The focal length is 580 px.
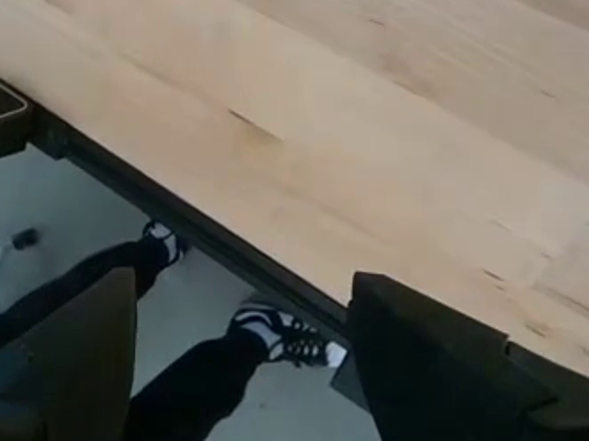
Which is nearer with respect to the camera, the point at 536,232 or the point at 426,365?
the point at 426,365

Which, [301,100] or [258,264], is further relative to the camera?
[258,264]

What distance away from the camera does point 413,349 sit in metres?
0.086

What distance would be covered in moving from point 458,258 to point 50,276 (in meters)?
1.422

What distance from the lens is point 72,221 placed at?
1.390m

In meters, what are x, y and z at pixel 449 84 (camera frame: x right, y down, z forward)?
(0.059, -0.053, 0.237)

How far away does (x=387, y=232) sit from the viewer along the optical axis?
26.5 centimetres

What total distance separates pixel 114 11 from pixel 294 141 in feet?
0.371

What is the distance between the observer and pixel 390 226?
0.867 ft

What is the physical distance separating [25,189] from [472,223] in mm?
1399

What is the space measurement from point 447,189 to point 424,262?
3.4cm

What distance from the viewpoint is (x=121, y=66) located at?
0.933 ft

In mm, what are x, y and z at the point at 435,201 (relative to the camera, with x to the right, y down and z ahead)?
(57, -8, 254)

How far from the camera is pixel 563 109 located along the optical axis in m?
0.227

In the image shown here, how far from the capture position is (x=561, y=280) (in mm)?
247

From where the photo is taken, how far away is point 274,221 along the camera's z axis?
0.283m

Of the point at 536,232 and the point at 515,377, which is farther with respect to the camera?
the point at 536,232

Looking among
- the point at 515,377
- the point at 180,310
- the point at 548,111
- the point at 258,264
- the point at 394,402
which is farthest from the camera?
the point at 180,310

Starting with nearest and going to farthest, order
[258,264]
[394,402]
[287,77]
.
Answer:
[394,402]
[287,77]
[258,264]

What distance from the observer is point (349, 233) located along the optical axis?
272 mm

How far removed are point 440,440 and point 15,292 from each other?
169.7 cm

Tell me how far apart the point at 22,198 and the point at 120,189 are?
1281mm

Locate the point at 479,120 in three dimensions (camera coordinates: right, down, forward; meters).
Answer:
(0.070, -0.039, 0.237)
